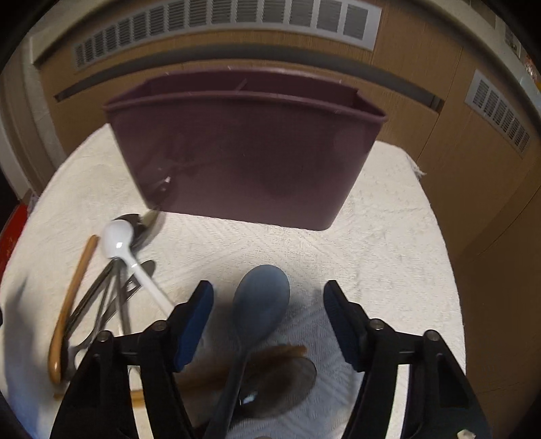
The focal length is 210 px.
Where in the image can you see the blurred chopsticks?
(203, 375)

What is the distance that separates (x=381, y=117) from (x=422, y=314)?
0.504 feet

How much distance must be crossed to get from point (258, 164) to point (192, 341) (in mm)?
104

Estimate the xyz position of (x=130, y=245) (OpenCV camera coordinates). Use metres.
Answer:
(-0.108, 0.012, 0.137)

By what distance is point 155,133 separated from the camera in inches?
4.19

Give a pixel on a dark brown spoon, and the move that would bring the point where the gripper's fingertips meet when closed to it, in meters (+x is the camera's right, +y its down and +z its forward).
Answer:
(281,382), offset (0.006, 0.056, -0.028)

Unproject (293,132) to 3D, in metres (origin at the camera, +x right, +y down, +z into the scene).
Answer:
(0.013, -0.052, 0.102)

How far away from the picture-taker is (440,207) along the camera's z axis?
1.236ft

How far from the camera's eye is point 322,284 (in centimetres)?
14.4

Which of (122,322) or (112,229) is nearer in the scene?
(122,322)

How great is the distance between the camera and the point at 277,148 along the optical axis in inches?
4.41

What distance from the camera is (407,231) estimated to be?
17.9 centimetres

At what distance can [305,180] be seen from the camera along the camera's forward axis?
12.9cm

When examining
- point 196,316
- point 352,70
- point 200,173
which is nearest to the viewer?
point 196,316

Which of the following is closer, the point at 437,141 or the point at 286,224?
the point at 286,224

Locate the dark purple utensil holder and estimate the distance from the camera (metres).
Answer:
[247, 149], 0.115 metres

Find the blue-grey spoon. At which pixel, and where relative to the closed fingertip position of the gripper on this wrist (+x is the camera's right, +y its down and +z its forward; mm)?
(260,304), offset (-6, 8, -10)

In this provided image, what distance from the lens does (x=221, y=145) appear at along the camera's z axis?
0.113 metres

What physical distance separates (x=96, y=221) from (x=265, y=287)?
0.592 ft

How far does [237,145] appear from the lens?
113 millimetres

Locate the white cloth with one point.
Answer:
(389,270)

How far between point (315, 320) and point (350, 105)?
166mm
